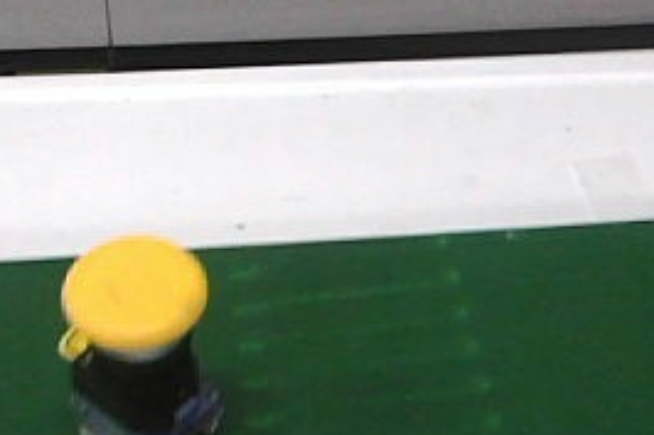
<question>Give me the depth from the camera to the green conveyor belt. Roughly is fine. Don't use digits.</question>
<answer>thirty-eight centimetres</answer>
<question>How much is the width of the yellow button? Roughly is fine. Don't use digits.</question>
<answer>four centimetres</answer>
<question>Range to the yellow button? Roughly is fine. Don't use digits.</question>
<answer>thirty-two centimetres</answer>
